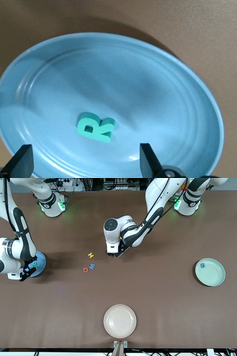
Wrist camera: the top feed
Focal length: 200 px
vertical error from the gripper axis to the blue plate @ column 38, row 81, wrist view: 2.2 inches up
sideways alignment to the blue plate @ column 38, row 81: 1.7 inches to the left
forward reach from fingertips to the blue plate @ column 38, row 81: 0.5 inches
